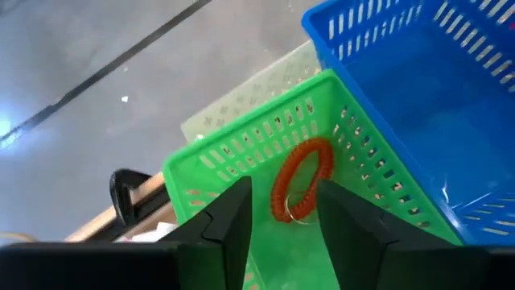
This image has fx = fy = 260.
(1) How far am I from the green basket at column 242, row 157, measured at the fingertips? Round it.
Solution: 3 inches.
